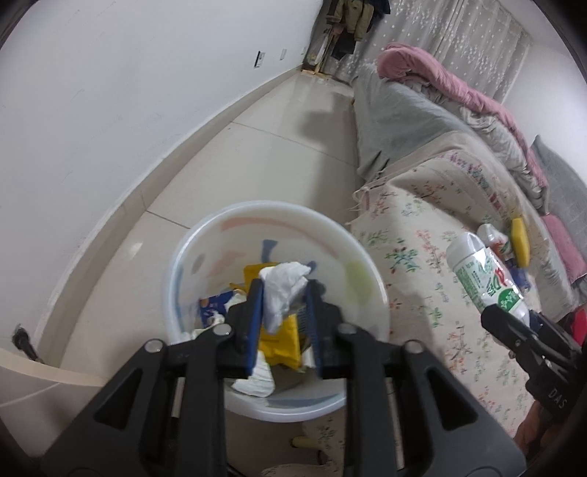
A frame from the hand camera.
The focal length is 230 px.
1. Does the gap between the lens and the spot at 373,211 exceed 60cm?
no
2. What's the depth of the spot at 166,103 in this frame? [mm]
Depth: 426mm.
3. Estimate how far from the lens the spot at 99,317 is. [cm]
Somewhere near 32.5cm.
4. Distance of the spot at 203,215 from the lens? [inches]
22.0in.
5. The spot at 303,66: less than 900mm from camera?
no
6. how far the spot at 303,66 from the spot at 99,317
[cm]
About 276.8cm, straight-line.
